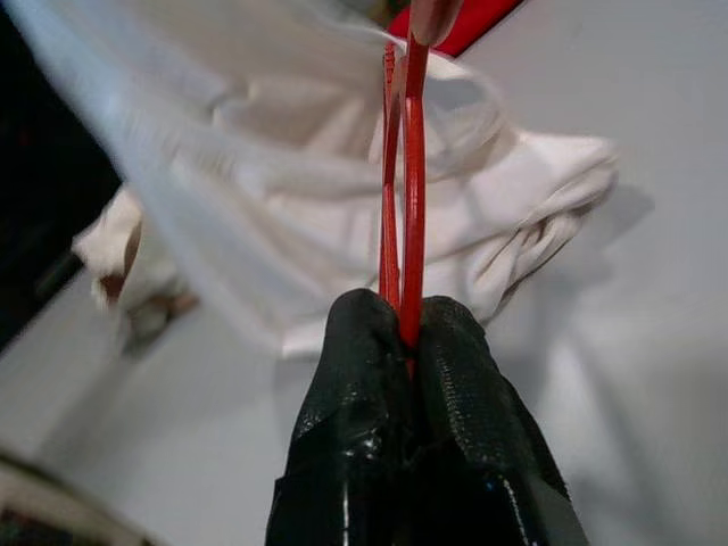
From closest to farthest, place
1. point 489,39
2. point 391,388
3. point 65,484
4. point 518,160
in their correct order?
point 391,388 → point 518,160 → point 65,484 → point 489,39

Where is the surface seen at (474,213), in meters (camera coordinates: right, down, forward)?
(0.052, -0.028, 0.214)

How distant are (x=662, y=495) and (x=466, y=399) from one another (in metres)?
0.111

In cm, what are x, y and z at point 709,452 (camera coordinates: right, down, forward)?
(10.1, 5.2, 13.4)

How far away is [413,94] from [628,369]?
0.131m

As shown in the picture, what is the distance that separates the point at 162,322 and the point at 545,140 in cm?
37.9

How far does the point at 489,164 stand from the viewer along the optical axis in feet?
0.729

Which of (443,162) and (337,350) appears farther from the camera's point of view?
(443,162)

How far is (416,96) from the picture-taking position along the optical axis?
92mm

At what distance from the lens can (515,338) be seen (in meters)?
0.200

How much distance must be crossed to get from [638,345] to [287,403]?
0.175 metres

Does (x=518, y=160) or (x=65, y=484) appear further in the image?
(x=65, y=484)

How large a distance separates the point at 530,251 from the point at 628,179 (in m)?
0.061

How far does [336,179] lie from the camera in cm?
22.9

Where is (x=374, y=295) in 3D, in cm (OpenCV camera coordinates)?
(0.2, 0.4, 8.5)

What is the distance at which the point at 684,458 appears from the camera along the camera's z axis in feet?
0.449

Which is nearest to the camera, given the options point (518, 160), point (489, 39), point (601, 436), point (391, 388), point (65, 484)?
point (391, 388)

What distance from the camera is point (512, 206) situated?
0.685ft

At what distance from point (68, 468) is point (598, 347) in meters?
0.394

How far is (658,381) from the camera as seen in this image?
0.155 meters

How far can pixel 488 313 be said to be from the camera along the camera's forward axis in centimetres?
20.9

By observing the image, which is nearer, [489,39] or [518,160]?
[518,160]

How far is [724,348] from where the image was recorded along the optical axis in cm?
14.9
